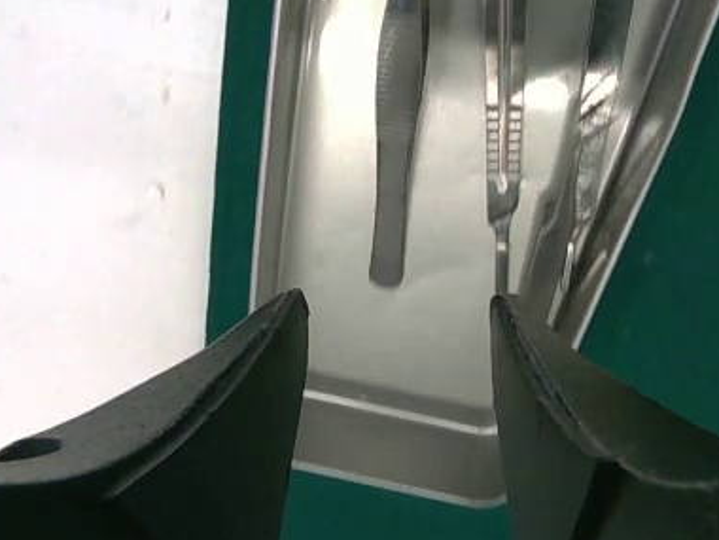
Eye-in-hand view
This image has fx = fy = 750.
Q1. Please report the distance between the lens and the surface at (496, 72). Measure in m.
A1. about 0.184m

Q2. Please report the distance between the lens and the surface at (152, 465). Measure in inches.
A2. about 2.8in

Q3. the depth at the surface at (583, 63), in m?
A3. about 0.178m

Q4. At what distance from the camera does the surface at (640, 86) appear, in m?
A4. about 0.178m

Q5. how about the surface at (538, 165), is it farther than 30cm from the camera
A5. no

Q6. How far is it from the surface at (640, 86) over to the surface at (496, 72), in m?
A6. about 0.036m

